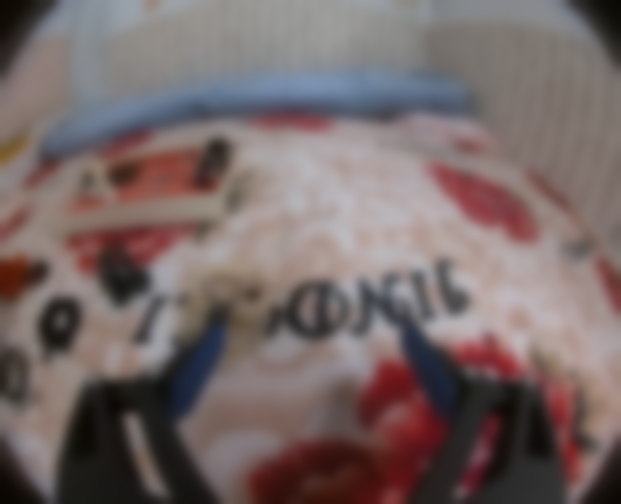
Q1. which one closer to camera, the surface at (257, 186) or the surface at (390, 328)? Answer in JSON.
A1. {"value": "surface at (390, 328)"}

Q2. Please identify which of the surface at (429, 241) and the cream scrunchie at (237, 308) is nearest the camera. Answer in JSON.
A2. {"value": "cream scrunchie at (237, 308)"}

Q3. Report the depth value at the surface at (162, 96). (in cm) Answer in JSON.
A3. {"value_cm": 63.0}

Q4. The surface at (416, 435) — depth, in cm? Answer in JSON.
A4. {"value_cm": 9.8}

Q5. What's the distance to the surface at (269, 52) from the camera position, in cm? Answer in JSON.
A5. {"value_cm": 86.4}

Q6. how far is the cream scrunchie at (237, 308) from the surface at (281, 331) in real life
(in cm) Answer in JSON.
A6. {"value_cm": 3.4}

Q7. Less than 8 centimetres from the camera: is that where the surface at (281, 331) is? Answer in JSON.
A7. {"value": false}

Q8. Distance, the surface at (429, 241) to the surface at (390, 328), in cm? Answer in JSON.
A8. {"value_cm": 12.9}

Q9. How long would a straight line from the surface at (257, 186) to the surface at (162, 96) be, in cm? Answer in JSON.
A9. {"value_cm": 77.2}

